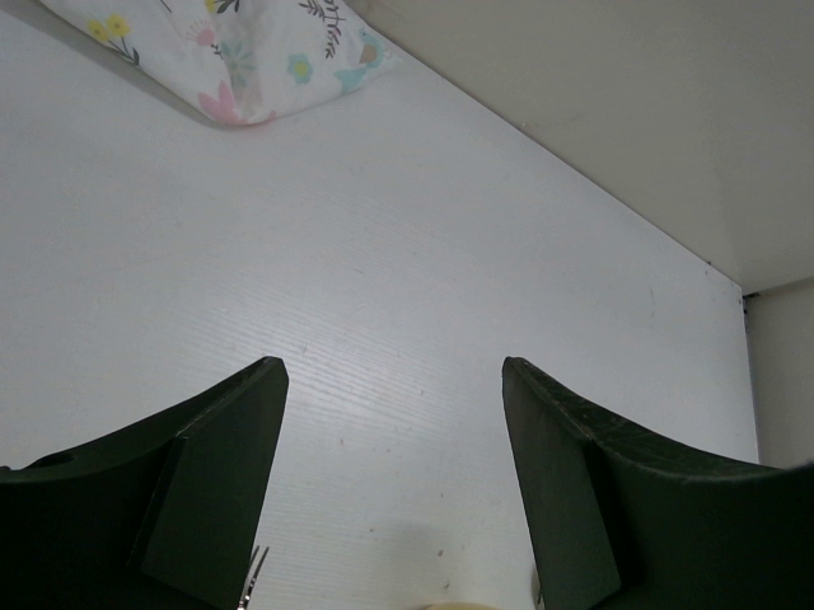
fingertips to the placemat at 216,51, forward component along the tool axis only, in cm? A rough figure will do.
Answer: About 32 centimeters, forward only.
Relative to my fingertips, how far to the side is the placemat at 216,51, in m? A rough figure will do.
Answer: Maybe 0.14 meters left.
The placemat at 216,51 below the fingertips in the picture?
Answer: No.
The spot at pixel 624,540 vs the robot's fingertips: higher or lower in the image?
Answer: In the image, the spot at pixel 624,540 appears lower than the robot's fingertips.
